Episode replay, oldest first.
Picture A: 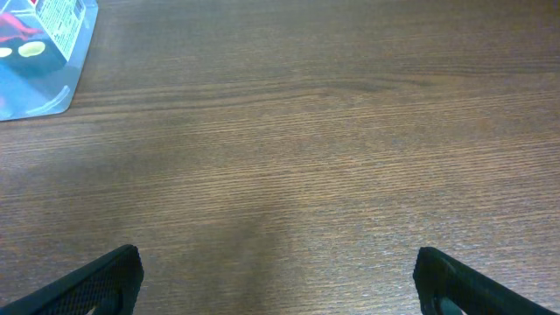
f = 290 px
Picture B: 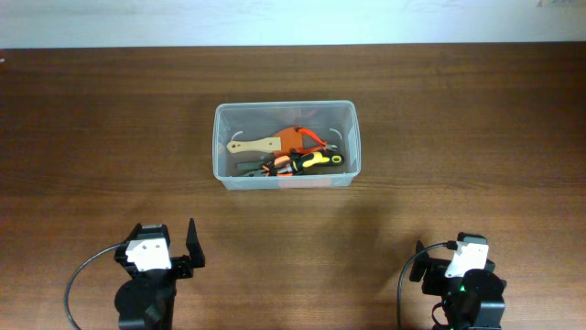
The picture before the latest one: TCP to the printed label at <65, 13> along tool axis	207 mm
